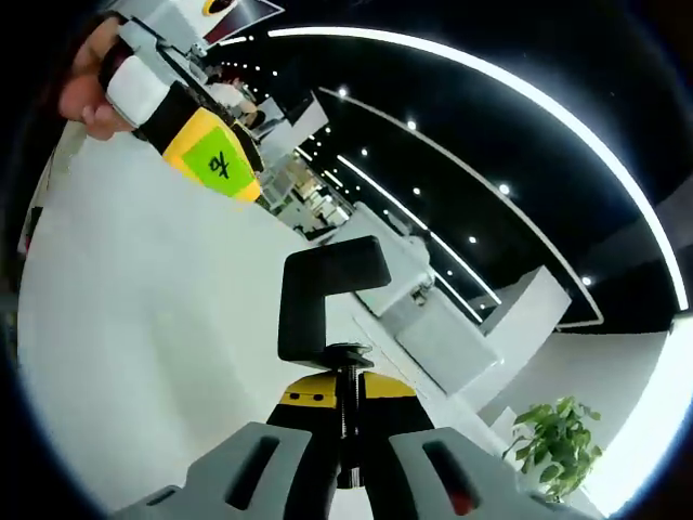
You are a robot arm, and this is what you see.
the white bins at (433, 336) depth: 76.0 centimetres.
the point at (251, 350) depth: 16.4 centimetres.
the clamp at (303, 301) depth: 10.3 centimetres.
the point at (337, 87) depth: 350.0 centimetres.
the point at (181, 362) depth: 9.4 centimetres.
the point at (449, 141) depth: 276.5 centimetres.
